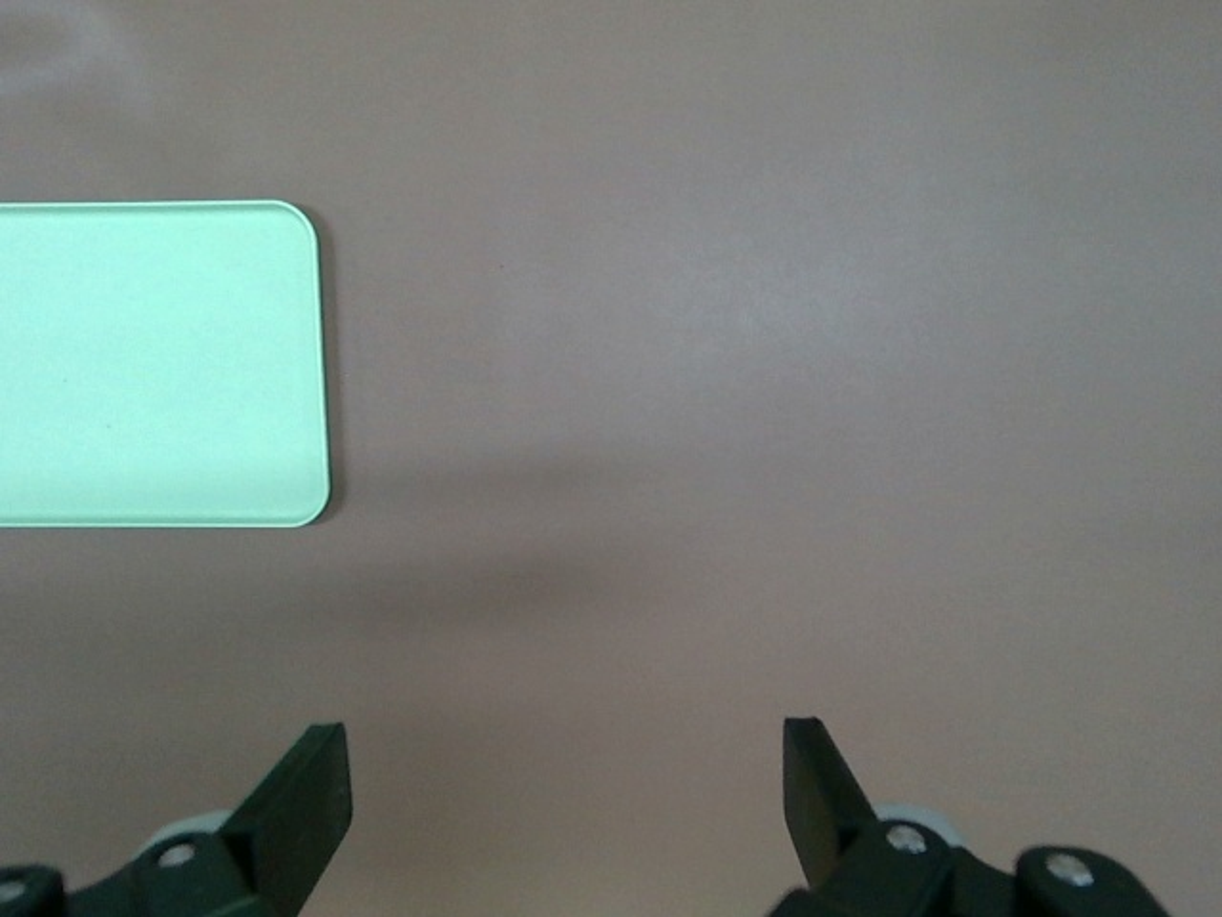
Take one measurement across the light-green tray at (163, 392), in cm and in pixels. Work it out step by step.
True span ≈ 26.6 cm
Edges: (164, 203), (164, 524)
Span in the image = 524 − 203 = 321 px
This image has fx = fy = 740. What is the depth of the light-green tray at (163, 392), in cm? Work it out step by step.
Distance = focal length × true span / span in the image = 740 × 26.6 / 321 = 61.3 cm
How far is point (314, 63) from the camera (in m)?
0.581
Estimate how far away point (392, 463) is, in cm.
61.7
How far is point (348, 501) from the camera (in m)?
0.622
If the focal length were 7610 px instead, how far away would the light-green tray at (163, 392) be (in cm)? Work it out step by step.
Distance = focal length × true span / span in the image = 7610 × 26.6 / 321 = 630.6 cm
